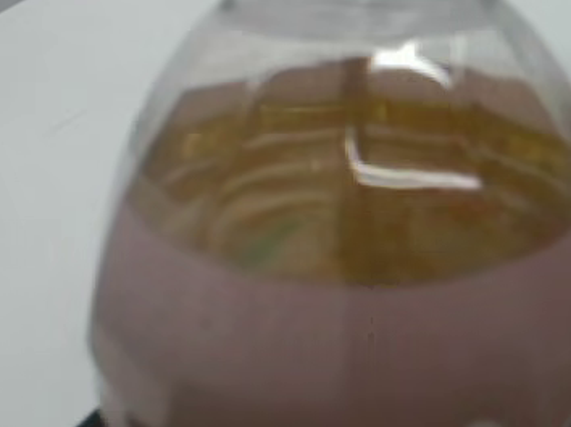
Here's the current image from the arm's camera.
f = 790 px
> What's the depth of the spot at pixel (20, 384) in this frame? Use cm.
28.1
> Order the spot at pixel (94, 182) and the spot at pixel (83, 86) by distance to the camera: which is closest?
spot at pixel (94, 182)
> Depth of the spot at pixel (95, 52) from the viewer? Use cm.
49.1
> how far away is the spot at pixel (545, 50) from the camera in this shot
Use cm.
43.0
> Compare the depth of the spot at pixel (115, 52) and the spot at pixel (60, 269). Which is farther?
spot at pixel (115, 52)
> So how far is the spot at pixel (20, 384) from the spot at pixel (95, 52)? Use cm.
26.3
